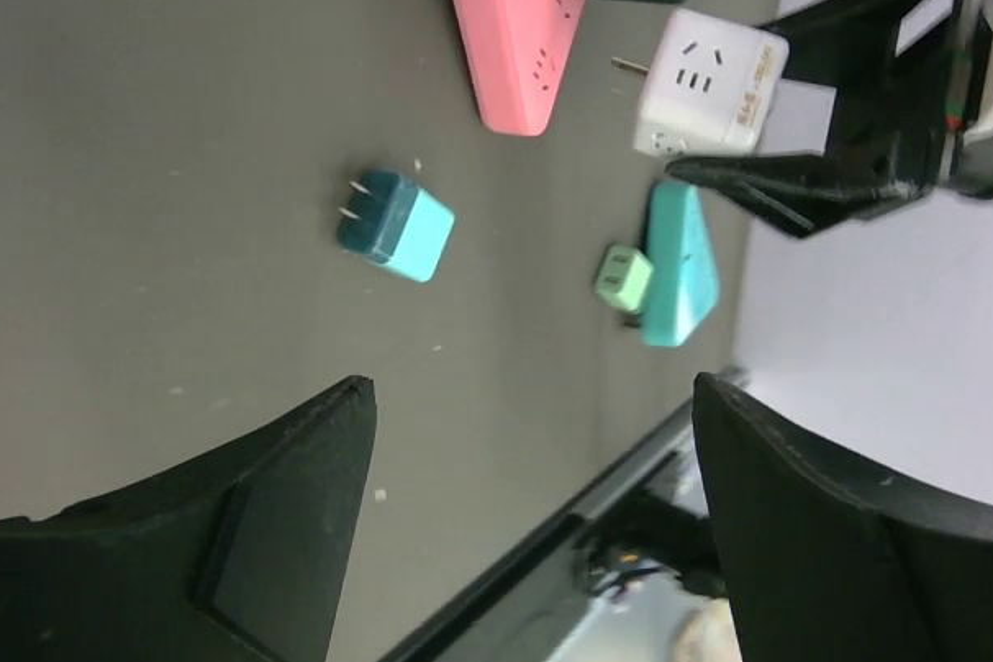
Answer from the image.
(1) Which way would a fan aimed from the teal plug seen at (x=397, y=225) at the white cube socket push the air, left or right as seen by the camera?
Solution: Right
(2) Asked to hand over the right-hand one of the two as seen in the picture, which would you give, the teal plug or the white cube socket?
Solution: The white cube socket
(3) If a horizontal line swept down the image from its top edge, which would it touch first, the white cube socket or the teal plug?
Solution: The white cube socket
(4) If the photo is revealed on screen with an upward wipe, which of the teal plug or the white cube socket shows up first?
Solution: The teal plug
